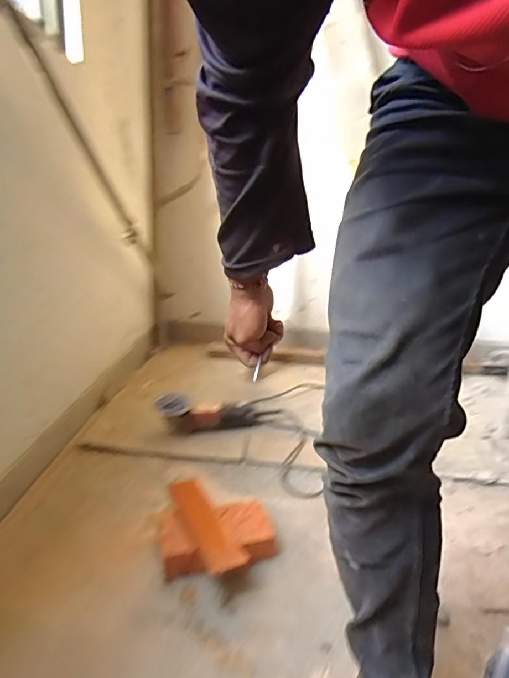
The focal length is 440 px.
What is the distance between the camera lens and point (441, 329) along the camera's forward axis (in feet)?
1.167

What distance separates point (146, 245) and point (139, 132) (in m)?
0.367

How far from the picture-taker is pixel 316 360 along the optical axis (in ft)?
5.586

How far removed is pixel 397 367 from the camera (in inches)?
13.61

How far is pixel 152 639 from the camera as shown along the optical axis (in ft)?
2.048

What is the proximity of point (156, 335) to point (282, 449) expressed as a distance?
820mm

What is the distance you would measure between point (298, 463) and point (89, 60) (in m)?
1.099

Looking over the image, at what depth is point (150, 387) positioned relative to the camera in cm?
135.4

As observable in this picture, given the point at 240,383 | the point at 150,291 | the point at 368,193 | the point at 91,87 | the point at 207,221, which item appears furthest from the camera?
the point at 207,221

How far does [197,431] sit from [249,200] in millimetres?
800

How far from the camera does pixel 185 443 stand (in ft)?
3.616

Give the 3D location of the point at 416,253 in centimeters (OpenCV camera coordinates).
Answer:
(13.1, -7.0, 35.5)

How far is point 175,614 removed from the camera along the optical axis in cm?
66.2

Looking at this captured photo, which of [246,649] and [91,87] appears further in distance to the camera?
[91,87]

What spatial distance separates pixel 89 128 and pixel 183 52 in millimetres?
608

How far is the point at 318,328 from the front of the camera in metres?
1.766

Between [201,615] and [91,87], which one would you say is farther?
[91,87]

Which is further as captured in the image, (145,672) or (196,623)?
(196,623)

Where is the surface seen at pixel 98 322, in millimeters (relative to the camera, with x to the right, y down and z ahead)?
(-425, -46, 1198)

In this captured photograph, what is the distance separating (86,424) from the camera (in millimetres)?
1124

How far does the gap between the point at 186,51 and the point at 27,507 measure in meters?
1.428

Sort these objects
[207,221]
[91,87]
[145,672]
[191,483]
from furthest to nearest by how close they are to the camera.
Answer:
[207,221]
[91,87]
[191,483]
[145,672]

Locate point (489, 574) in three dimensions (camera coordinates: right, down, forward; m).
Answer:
(0.413, 0.414, 0.771)
